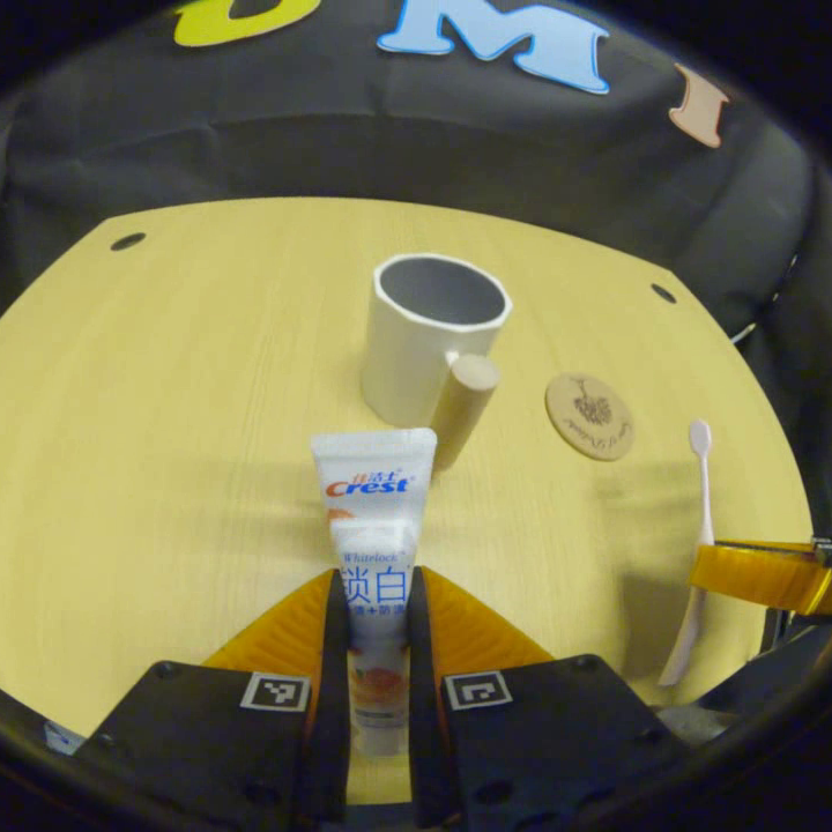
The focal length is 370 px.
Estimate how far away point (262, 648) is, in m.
0.083
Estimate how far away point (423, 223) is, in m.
0.471
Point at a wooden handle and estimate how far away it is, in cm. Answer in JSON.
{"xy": [470, 383], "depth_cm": 15.4}
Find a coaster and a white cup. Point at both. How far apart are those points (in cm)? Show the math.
Coaster: at (588, 411), depth ≈ 28.2 cm
White cup: at (439, 302), depth ≈ 23.1 cm
Offset across the image ≈ 16.3 cm
Depth offset = 28.2 − 23.1 = 5.1 cm
Total distance = √(offset across the image² + depth offset²) = √(16.3² + 5.1²) = 17.1 cm
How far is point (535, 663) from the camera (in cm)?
6.5
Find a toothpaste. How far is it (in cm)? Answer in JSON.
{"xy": [372, 466], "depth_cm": 13.1}
